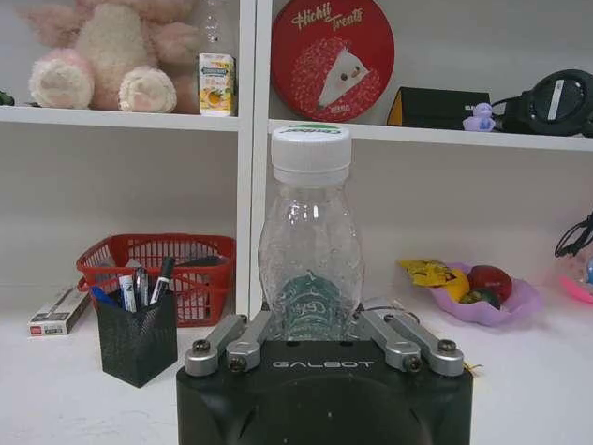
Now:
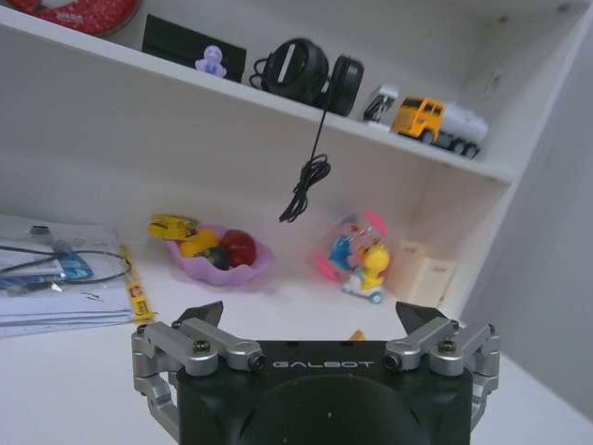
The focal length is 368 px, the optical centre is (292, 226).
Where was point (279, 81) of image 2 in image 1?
[550, 118]
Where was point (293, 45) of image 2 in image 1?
[561, 80]
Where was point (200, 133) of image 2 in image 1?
[433, 179]
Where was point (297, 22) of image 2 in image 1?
[518, 49]
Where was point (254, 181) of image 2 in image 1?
[486, 213]
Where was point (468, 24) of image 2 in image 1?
out of view
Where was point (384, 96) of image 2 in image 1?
out of view
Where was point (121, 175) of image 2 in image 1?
[368, 231]
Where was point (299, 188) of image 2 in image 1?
[589, 220]
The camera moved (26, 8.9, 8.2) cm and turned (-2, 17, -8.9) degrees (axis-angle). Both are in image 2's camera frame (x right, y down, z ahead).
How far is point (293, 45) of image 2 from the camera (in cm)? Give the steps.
Same point in image 1: (561, 80)
Lens distortion: small
With the camera's turn undone = (561, 80) rotated by (2, -17, 8.9) degrees = (439, 118)
Disparity in x = 439 − 293 = 146 px
Pixels from centre = 439 − 292 = 147 px
Depth = (focal length × move right − pixels from centre × move ahead) / disparity = (368 × 26 − 147 × 8.2) / 146 = (9568 − 1205.4) / 146 = 8362.6 / 146 = 57.3 cm
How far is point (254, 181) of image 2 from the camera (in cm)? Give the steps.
Same point in image 1: (486, 213)
Lens distortion: small
With the camera's turn undone = (486, 213) rotated by (2, -17, 8.9) degrees = (363, 221)
Disparity in x = 363 − 254 = 109 px
Pixels from centre = 363 − 292 = 71 px
Depth = (focal length × move right − pixels from centre × move ahead) / disparity = (368 × 26 − 71 × 8.2) / 109 = (9568 − 582.2) / 109 = 8985.8 / 109 = 82.4 cm
